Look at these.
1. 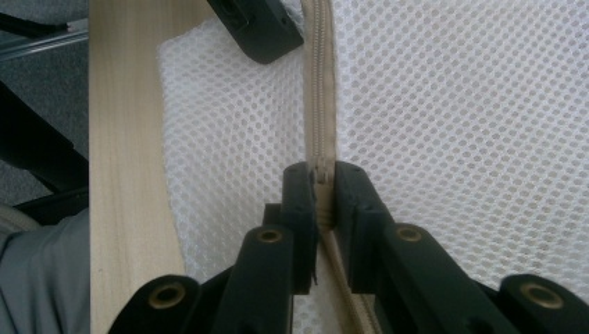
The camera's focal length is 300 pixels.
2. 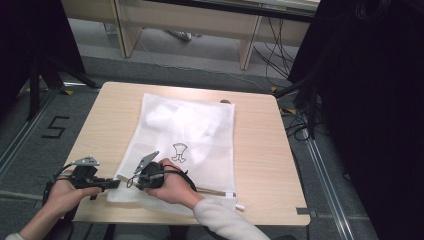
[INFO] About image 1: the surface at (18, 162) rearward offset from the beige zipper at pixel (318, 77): 19.9 centimetres
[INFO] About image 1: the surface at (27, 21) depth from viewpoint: 103.6 centimetres
